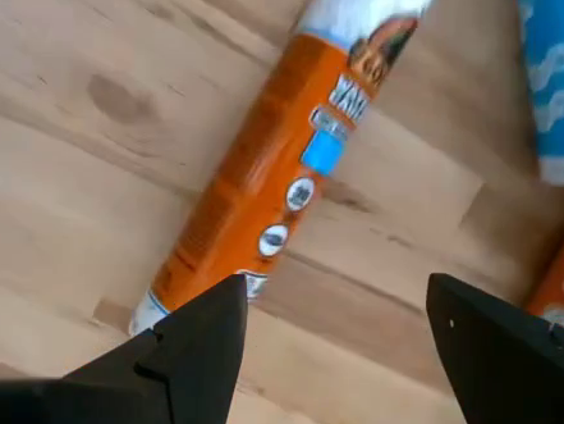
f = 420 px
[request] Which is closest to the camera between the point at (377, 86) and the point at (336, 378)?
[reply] point at (377, 86)
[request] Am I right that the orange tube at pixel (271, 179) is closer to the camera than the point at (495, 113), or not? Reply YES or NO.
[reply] YES
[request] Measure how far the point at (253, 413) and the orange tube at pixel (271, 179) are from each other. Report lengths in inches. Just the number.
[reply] 6.1
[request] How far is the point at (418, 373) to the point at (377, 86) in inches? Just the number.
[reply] 7.3
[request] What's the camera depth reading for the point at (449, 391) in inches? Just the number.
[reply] 10.5
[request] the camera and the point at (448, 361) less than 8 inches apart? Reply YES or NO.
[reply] YES
